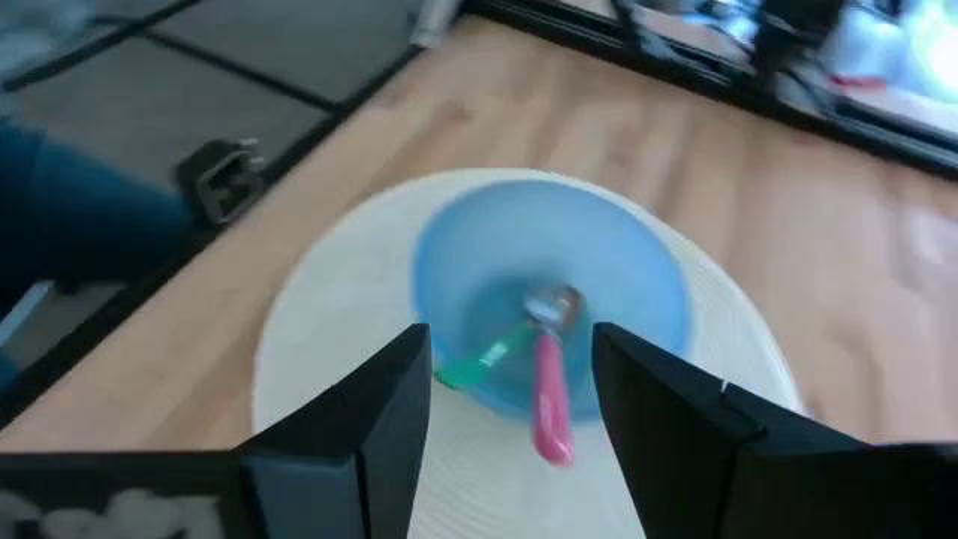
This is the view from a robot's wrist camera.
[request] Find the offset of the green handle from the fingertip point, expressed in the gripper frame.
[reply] 2 cm to the left, 9 cm down, 12 cm forward
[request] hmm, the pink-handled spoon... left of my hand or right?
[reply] Right
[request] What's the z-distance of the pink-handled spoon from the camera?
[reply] 34 cm
